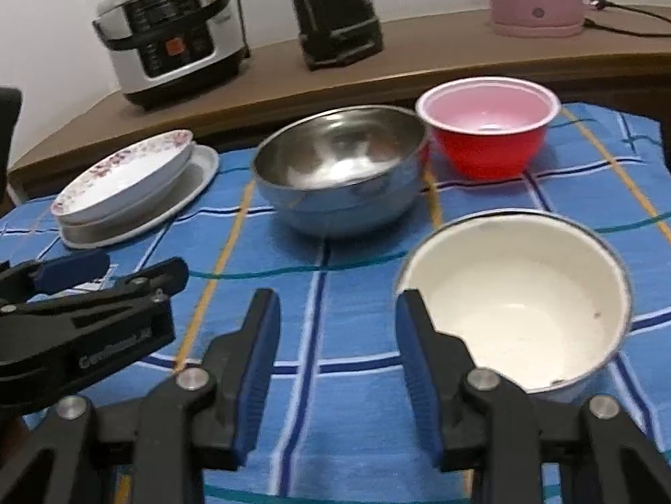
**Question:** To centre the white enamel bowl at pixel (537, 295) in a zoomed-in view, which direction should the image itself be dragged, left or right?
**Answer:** Left

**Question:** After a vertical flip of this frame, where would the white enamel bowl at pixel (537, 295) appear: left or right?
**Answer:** Right

